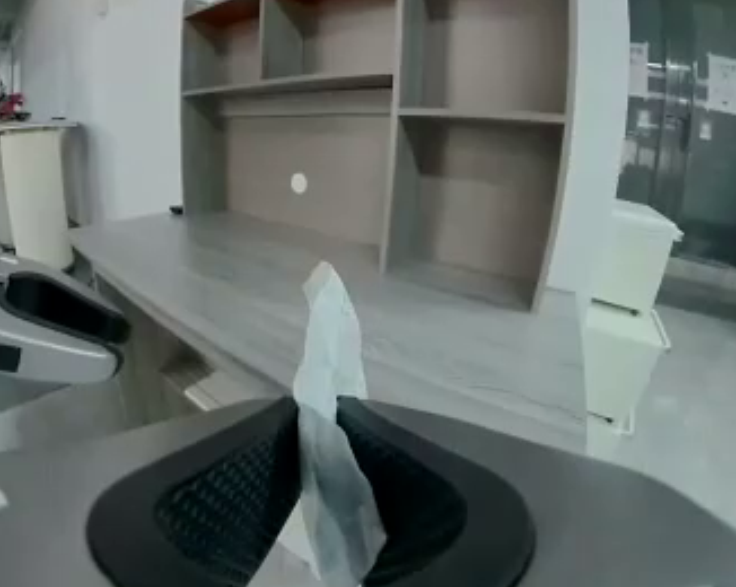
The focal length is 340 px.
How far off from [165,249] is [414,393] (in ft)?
1.820

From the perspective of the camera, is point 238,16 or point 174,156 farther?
point 174,156

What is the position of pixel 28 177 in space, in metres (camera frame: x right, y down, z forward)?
(-1.535, -0.472, 1.039)

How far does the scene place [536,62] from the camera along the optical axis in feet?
1.524

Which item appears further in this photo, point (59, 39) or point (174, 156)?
point (59, 39)

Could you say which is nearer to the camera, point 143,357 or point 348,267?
point 348,267

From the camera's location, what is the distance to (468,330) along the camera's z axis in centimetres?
43.5

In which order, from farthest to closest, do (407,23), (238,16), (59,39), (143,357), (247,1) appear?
(59,39)
(143,357)
(238,16)
(247,1)
(407,23)

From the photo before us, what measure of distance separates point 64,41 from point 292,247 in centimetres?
243.7

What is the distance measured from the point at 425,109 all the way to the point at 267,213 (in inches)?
21.44

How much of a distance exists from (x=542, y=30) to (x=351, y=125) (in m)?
0.410

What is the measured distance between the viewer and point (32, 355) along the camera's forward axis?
13.9 centimetres

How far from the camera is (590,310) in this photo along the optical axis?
917 mm

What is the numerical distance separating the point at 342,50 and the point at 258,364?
0.655m

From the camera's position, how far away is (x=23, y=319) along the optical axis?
142 mm

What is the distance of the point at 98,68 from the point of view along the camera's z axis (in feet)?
3.795

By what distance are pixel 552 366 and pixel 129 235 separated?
82.7 cm

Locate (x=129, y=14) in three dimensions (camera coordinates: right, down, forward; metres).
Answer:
(-0.981, -1.144, 0.917)

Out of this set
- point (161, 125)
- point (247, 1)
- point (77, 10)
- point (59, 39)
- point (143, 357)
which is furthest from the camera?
point (59, 39)

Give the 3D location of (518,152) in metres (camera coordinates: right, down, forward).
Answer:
(0.264, -0.233, 0.537)

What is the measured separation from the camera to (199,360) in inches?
37.97

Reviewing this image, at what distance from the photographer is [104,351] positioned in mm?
173

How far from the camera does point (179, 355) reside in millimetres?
930
